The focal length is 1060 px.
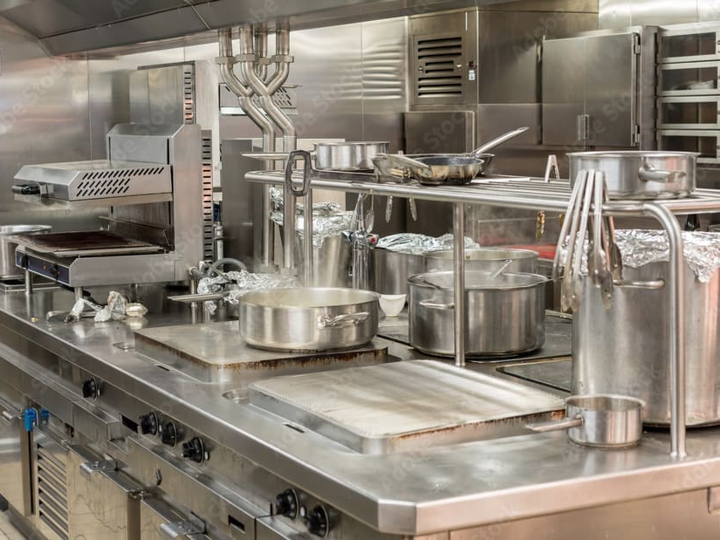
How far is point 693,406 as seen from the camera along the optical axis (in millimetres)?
1895

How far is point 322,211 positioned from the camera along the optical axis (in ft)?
12.1

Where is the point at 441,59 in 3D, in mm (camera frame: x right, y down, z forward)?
(438, -1135, 5710)

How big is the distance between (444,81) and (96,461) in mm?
3367

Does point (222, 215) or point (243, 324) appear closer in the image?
point (243, 324)

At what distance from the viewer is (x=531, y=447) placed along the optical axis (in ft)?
6.22

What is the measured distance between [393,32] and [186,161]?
7.74ft

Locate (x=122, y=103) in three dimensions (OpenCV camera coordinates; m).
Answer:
(-1.15, -0.81, 5.15)

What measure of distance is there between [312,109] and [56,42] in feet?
4.59

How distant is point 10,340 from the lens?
379cm

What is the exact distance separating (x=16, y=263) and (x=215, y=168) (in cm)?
86

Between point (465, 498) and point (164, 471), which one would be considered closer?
point (465, 498)

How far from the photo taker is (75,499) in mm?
3148

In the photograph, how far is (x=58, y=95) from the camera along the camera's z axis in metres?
5.06

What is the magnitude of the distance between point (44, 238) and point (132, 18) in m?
0.91

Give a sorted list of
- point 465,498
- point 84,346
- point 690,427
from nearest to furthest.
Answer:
point 465,498 → point 690,427 → point 84,346

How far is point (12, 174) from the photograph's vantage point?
5015 mm

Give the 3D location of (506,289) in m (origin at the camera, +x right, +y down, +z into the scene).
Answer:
(0.35, 0.05, 2.50)

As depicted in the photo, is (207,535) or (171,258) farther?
(171,258)

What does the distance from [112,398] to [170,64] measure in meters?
1.66

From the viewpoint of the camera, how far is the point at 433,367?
2.42 m

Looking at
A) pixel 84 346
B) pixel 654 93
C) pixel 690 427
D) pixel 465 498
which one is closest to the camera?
pixel 465 498

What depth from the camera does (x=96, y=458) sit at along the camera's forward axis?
10.0 feet
